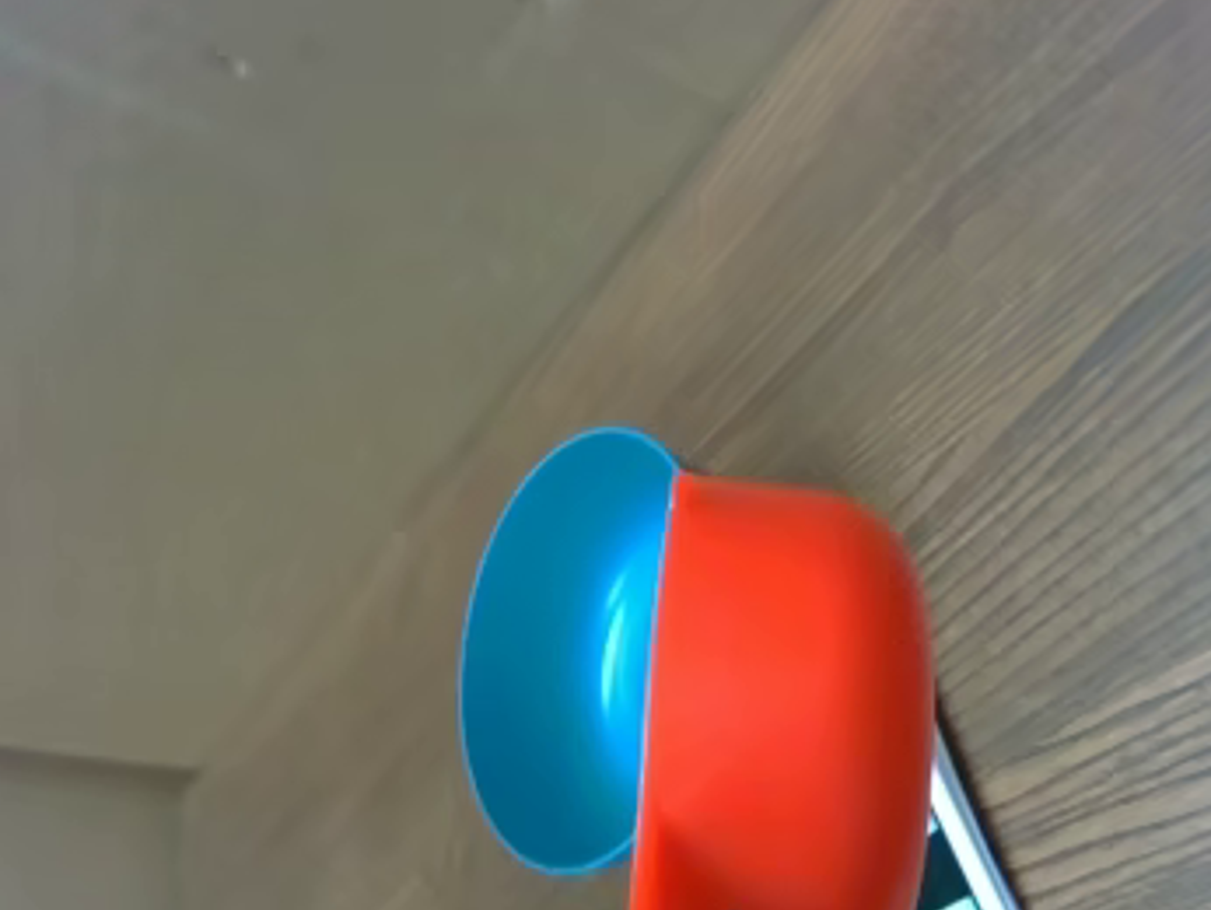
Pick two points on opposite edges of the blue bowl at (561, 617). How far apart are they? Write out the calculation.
Physical span ~ 16.5 cm
Edge pixels: (533, 867), (584, 436)
Span in pixels = sqrt((584 - 533)**2 + (867 - 436)**2) = 434 px
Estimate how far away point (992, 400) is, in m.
0.420
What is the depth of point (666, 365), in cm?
58.5
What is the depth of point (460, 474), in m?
0.747
